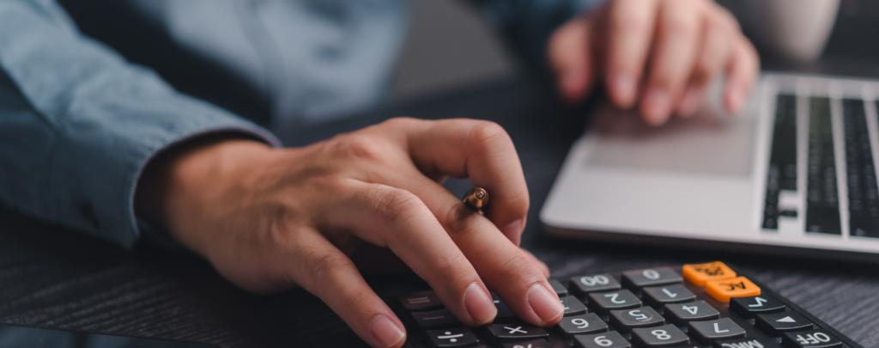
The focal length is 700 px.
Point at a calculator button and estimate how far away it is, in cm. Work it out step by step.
Location: (782, 322)
Edges: (755, 322), (811, 322)
Apparent size = 811 - 755 = 56 px
Actual size ~ 1.6 cm
Distance from the camera = focal length * actual size / apparent size = 700 * 1.6 / 56 = 20.0 cm
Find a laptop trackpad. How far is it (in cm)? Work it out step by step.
Location: (673, 143)
Edges: (587, 136), (753, 146)
Apparent size = sqrt((753 - 587)**2 + (146 - 136)**2) = 166 px
Actual size ~ 8.3 cm
Distance from the camera = focal length * actual size / apparent size = 700 * 8.3 / 166 = 35.0 cm
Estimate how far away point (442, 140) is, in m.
0.229
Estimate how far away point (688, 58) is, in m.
0.388
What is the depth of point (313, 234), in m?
0.215
